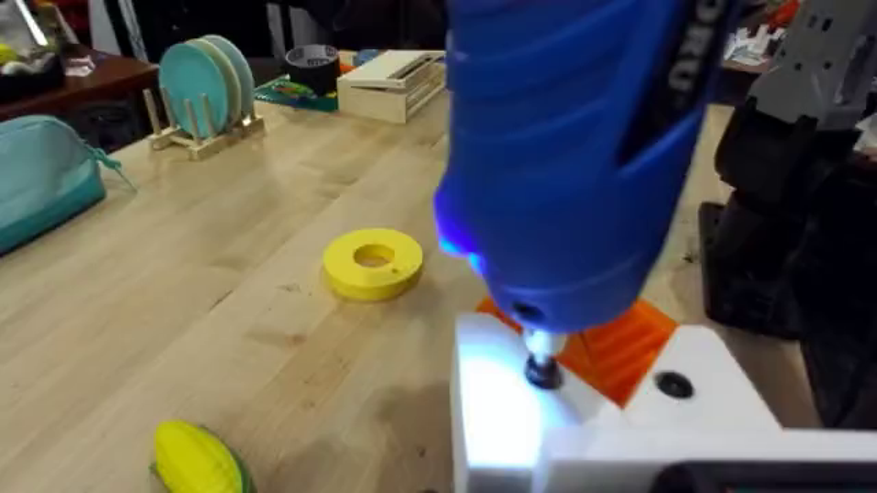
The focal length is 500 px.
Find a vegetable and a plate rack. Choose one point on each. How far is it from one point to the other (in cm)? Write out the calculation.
Vegetable: pixel (199, 459), depth ~ 27.2 cm
Plate rack: pixel (207, 145), depth ~ 64.0 cm
Difference in the image plane ~ 29.8 cm
Depth difference = 64.0 - 27.2 = 36.8 cm
Total distance = sqrt(difference in the image plane**2 + depth difference**2) = sqrt(29.8**2 + 36.8**2) = 47.4 cm
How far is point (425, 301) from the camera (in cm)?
42.8
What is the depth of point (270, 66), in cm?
279.0
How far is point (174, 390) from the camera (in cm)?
34.6
